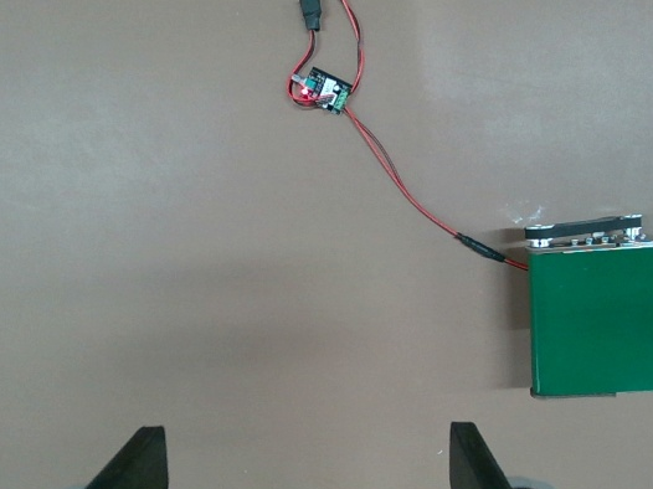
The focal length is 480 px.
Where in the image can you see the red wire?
(406, 194)

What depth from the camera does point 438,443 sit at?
578 mm

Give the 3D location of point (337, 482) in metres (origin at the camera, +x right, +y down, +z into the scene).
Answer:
(0.014, 0.302, 0.603)

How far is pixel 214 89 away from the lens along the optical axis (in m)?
0.551

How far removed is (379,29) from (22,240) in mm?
500

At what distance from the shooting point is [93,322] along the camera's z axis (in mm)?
614

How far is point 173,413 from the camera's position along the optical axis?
61.8cm

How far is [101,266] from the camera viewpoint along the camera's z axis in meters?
0.601

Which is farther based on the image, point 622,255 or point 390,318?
point 390,318

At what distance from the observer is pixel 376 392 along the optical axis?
579 millimetres

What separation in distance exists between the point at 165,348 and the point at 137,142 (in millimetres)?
253

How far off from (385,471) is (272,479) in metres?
0.146

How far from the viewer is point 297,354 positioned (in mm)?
585

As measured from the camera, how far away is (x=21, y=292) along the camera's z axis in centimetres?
62.0

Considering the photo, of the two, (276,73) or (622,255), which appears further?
(276,73)

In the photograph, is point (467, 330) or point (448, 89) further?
point (467, 330)

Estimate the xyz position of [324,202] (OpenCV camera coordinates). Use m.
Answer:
(-0.002, -0.047, 0.554)

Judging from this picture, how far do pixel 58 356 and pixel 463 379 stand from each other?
1.687 ft
